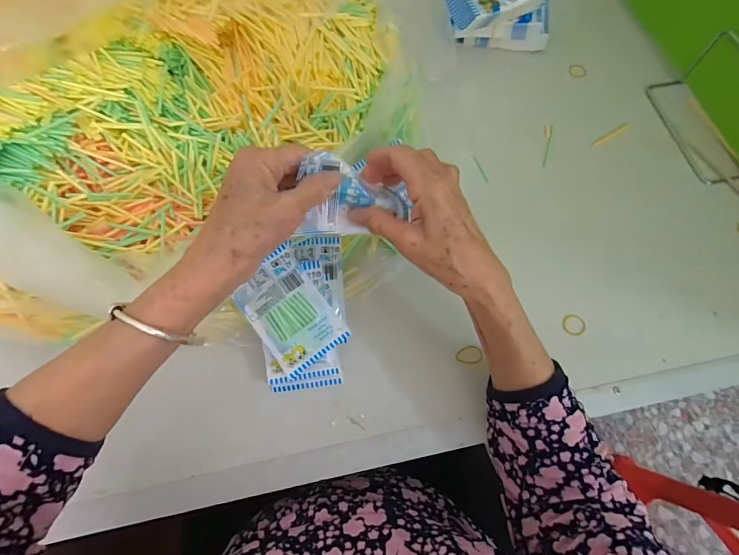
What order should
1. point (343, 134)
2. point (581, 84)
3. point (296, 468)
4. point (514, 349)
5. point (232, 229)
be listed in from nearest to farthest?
point (232, 229), point (514, 349), point (296, 468), point (343, 134), point (581, 84)

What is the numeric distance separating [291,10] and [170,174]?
238 mm

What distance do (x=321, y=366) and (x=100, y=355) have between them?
0.173m

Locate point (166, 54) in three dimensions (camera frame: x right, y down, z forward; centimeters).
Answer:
(-23.8, -26.1, 44.3)

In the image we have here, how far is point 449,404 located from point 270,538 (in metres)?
0.194

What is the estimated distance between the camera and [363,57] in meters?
0.453

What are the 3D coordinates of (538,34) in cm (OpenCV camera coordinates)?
(20.7, -29.8, 46.9)

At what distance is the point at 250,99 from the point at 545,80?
14.42 inches

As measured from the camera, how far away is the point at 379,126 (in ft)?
1.362

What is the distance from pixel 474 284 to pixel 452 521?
242 mm

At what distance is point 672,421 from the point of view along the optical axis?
0.843 m

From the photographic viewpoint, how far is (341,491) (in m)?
0.372

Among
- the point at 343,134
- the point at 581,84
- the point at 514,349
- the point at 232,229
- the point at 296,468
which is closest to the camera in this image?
the point at 232,229

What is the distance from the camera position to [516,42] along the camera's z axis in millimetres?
484

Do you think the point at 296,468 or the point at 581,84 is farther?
the point at 581,84

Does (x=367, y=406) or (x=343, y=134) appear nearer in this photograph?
(x=367, y=406)

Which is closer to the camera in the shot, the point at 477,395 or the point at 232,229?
the point at 232,229

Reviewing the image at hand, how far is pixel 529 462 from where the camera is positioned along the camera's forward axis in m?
0.296

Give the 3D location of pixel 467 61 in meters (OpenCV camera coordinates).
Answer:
(0.120, -0.265, 0.468)

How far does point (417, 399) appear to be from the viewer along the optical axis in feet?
1.188

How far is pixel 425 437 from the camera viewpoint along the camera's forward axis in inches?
13.66

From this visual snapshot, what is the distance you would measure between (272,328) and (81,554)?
405 mm

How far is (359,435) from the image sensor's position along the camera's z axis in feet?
1.126
